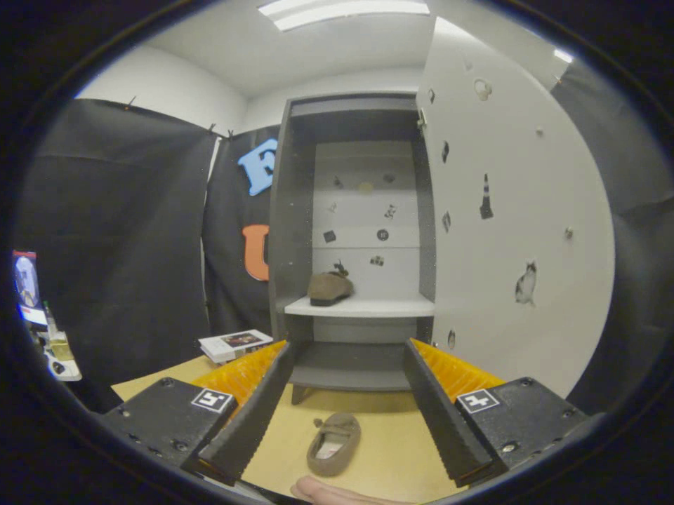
Comparing the flat white box at x=236, y=345 and pixel x=243, y=257, the more distant object is pixel x=243, y=257.
Measured from the camera, pixel x=378, y=406 is 0.457 m away.
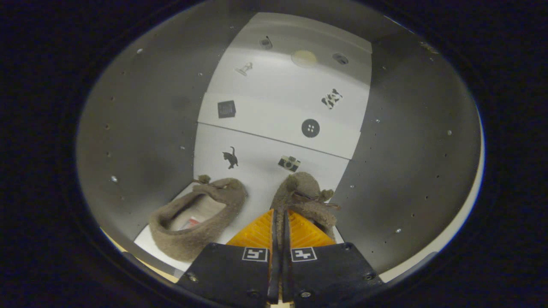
Measured from the camera, the white back panel at x=278, y=107 is 0.266 m away.
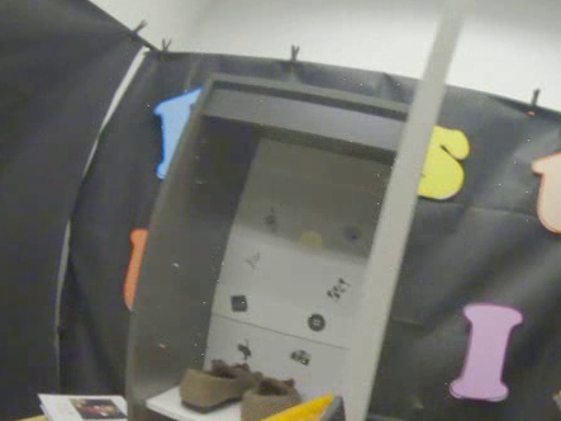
Measured from the camera, the shoe cabinet at x=180, y=261 is 0.750 m away.
